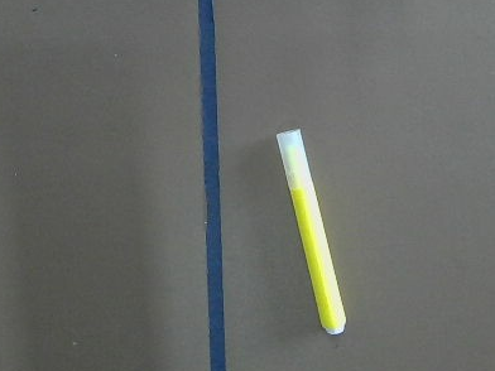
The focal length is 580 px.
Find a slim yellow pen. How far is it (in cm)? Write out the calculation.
Pixel: (311, 232)
Opposite edges: (288, 131), (336, 333)
Span in pixels = sqrt((336 - 288)^2 + (333 - 131)^2) = 208 px
Actual span ≈ 13.0 cm
Depth = focal length * actual span / span in pixels = 580 * 13.0 / 208 = 36.2 cm
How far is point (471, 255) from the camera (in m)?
0.379
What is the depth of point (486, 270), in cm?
37.9
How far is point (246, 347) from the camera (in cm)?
38.0
